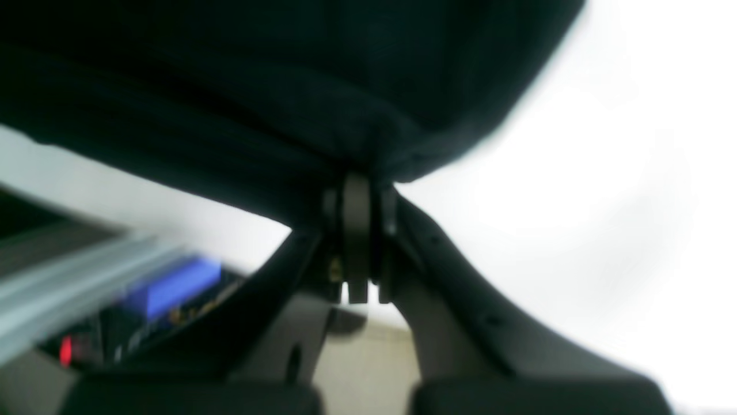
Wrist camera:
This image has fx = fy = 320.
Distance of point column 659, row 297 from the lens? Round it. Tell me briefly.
Depth: 19 centimeters.
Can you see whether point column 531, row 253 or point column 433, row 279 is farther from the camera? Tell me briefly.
Point column 531, row 253 lies farther out.
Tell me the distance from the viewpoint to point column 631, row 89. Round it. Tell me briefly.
Somewhere near 17 centimeters.
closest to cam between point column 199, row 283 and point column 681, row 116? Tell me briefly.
Point column 681, row 116.
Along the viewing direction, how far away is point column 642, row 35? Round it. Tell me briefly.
About 17 centimeters from the camera.
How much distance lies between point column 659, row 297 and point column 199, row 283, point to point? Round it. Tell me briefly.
The distance is about 49 centimeters.
